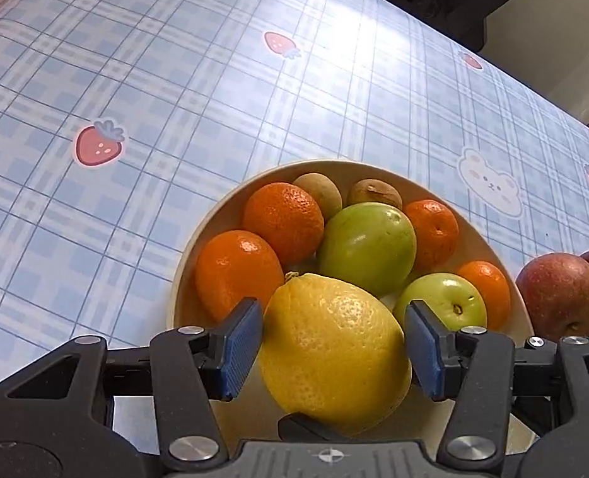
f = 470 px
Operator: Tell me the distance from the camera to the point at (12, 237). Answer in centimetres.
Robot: 18.4
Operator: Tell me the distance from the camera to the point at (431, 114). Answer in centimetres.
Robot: 34.5
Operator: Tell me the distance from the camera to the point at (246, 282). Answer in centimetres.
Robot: 18.1
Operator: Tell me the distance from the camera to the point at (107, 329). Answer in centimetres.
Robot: 18.4
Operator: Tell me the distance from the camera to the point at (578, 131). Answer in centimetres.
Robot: 46.0
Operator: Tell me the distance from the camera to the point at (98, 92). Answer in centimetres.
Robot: 23.6
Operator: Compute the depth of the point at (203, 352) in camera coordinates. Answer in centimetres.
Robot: 10.4
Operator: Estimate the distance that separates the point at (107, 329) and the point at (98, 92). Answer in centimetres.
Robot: 13.2
